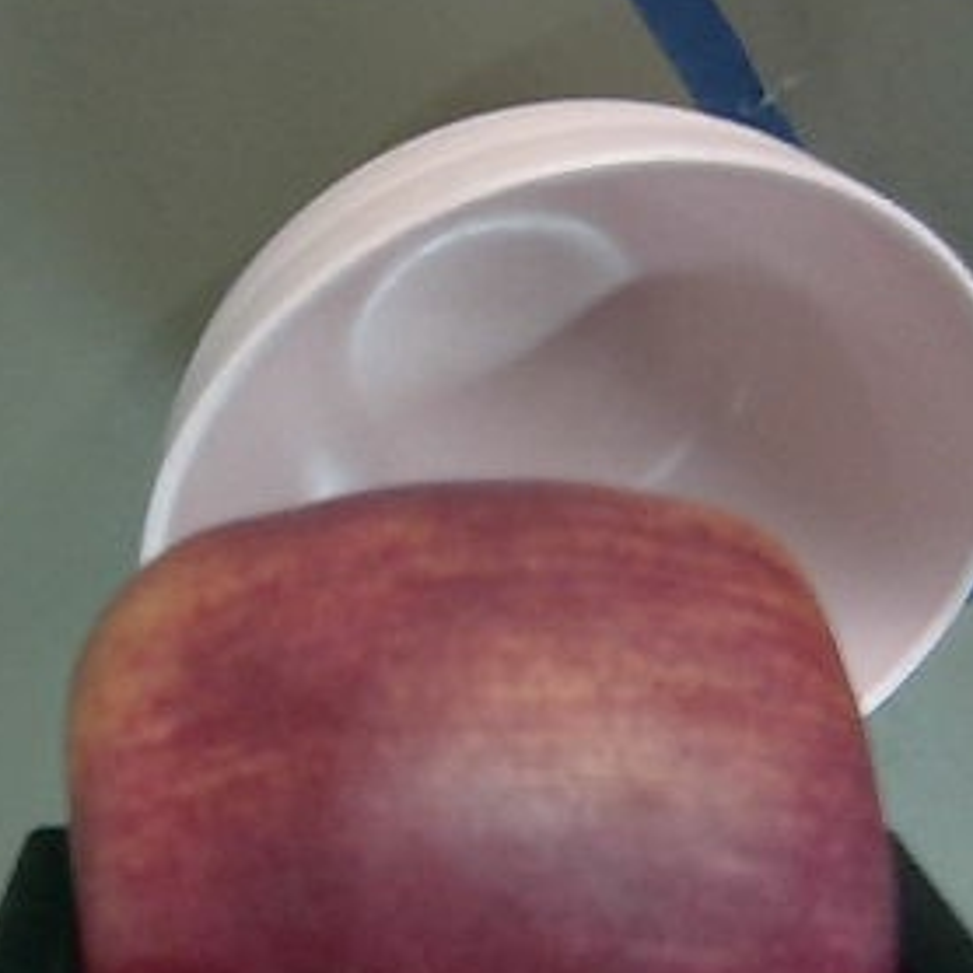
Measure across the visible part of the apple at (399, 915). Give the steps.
True span ~ 5.9 cm
Edges: (82, 915), (894, 915)
Apparent span = 894 - 82 = 812 px
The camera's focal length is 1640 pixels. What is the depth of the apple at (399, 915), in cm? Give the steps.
Depth = focal length * true span / apparent span = 1640 * 5.9 / 812 = 11.9 cm
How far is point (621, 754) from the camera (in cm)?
11.3
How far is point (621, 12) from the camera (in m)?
0.234
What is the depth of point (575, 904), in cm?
11.0
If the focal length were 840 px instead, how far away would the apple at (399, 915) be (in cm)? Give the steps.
Depth = focal length * true span / apparent span = 840 * 5.9 / 812 = 6.1 cm
